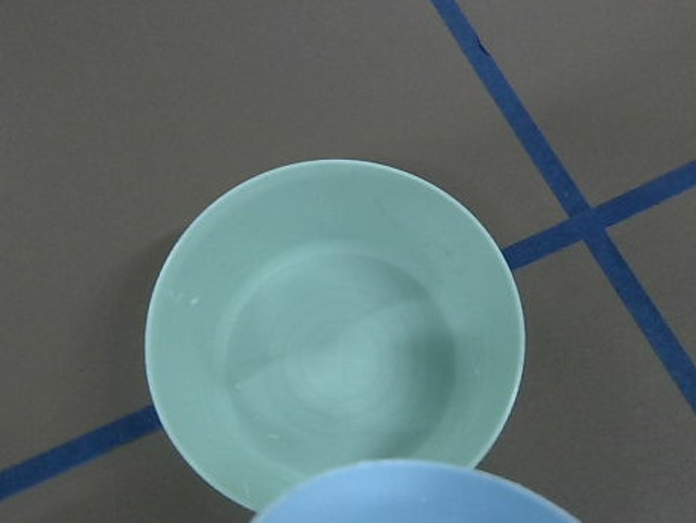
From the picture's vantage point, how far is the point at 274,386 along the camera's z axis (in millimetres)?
256

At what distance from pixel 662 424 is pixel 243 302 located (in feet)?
0.53

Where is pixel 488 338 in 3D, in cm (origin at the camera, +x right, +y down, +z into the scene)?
(4.8, 2.6, 23.6)

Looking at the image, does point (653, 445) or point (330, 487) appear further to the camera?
point (653, 445)

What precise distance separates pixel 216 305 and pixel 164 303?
0.03 metres

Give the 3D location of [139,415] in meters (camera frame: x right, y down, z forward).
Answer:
(-0.078, 0.057, 0.257)

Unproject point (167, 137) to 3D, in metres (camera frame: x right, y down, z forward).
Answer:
(-0.078, -0.053, 0.303)

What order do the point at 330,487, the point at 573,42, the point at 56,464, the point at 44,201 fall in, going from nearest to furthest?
the point at 330,487
the point at 56,464
the point at 44,201
the point at 573,42

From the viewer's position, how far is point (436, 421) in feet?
0.80

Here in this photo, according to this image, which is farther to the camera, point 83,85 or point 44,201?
point 83,85

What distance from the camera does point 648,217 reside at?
28.0cm

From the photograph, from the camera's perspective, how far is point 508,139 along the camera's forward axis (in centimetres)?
29.6

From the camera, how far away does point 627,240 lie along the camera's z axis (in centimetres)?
27.7

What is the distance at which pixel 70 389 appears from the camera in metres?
0.26

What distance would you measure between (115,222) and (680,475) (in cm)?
23.7

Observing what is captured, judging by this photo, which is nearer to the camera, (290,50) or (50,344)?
(50,344)

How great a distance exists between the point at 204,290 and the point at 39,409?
79 millimetres

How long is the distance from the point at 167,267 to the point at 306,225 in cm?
5.9

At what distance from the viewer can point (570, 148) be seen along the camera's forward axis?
293 mm

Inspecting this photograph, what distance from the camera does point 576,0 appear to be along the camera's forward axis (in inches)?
12.70

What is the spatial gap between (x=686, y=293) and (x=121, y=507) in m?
0.23

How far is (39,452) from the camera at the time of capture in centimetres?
25.3

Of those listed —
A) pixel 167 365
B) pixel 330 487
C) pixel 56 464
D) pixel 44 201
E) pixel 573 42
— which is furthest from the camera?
pixel 573 42
